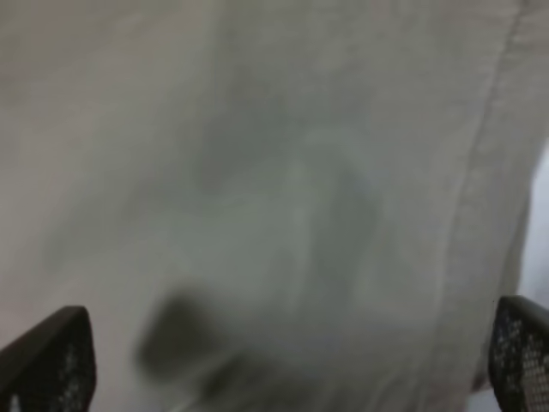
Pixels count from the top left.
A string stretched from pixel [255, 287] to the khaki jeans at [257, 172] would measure 41 mm.
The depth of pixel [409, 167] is 177 mm.
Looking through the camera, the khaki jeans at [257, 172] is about 175 mm away.
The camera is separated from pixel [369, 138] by 174 mm.
